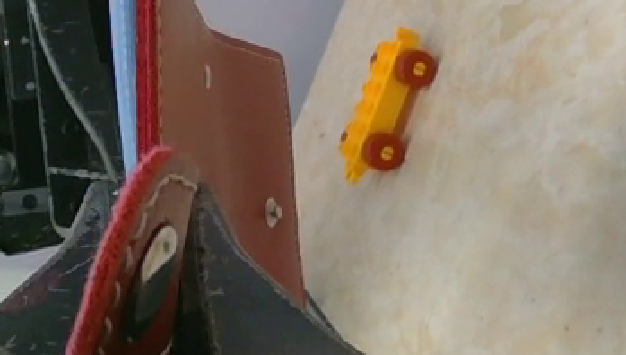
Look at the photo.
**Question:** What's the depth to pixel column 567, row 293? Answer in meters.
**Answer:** Roughly 0.39 meters from the viewpoint.

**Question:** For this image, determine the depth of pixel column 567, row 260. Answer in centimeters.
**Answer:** 39 centimeters from the camera.

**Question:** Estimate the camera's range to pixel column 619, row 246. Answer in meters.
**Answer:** Estimated at 0.37 meters.

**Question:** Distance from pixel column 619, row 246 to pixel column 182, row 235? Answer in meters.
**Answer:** approx 0.30 meters

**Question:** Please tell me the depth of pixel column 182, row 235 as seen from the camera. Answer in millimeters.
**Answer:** Its depth is about 109 millimeters.

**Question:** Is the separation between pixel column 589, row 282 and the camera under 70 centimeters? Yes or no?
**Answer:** yes

